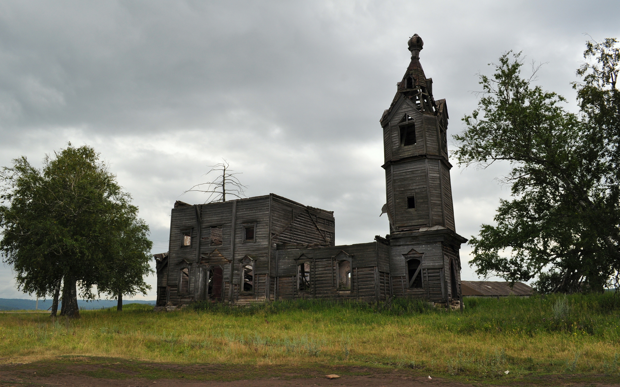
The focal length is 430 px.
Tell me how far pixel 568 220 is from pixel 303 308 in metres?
15.5

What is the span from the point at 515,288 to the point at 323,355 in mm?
44775

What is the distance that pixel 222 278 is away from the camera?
32.0 m

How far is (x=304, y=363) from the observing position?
11.6 m

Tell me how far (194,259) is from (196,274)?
4.31ft

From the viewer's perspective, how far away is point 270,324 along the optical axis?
22297 mm

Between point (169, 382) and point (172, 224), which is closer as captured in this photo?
point (169, 382)

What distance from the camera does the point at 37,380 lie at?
9.45 metres

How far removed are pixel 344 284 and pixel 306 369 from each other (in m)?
19.0

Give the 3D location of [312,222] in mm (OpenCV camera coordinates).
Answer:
(185, 2355, 35625)

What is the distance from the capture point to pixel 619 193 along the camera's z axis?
816 inches

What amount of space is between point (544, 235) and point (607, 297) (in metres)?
4.04

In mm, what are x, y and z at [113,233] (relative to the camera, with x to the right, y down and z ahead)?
(-11744, 2408, 25938)

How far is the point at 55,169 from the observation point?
25.5 metres

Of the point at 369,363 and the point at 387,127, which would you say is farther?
the point at 387,127

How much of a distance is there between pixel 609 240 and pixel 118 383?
21.9m

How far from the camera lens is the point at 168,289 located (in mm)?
33906

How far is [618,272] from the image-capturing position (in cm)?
2042

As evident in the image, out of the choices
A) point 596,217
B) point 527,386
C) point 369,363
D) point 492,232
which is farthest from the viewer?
point 492,232

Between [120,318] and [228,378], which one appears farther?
[120,318]

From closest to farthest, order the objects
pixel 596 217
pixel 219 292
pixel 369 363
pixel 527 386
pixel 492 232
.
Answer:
pixel 527 386, pixel 369 363, pixel 596 217, pixel 492 232, pixel 219 292

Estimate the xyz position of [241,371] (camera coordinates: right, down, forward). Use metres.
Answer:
(-1.69, 4.39, 10.72)

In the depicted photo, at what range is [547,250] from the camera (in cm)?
2417
